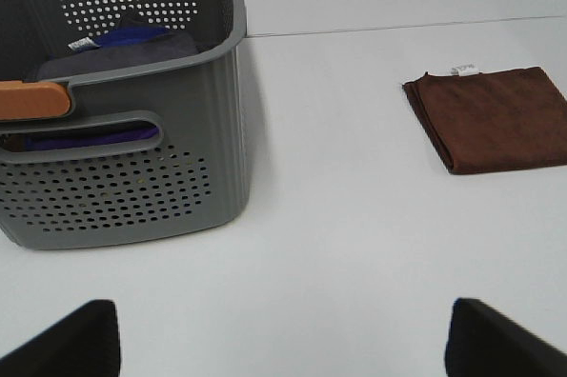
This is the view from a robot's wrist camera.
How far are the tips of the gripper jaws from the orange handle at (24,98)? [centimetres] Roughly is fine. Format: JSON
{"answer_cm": 25}
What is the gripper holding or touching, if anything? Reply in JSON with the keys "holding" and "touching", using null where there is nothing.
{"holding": null, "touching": null}
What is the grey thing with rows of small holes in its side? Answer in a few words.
A plastic laundry basket
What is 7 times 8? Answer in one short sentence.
7 times 8 is 56.
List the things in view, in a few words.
Basket, folded brown cloth, fabric items, white table, gripper fingers
